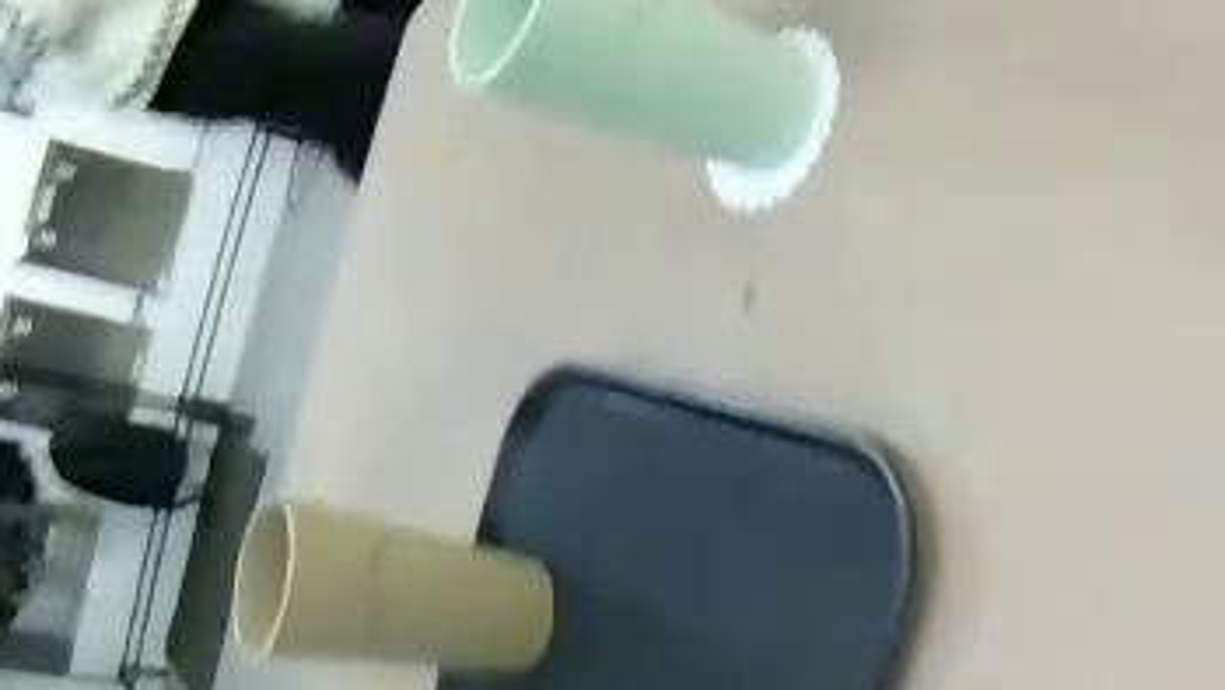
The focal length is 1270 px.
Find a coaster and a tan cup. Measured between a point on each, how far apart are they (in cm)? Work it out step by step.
Coaster: at (743, 187), depth ~ 61.7 cm
Tan cup: at (334, 586), depth ~ 60.2 cm
Difference across the image ~ 28.1 cm
Depth difference = 61.7 - 60.2 = 1.5 cm
Total distance = sqrt(difference across the image**2 + depth difference**2) = sqrt(28.1**2 + 1.5**2) = 28.1 cm
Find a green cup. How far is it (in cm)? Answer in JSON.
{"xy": [565, 29], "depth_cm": 50.0}
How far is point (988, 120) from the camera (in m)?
0.487
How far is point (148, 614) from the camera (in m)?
4.327
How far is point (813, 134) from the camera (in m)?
0.577
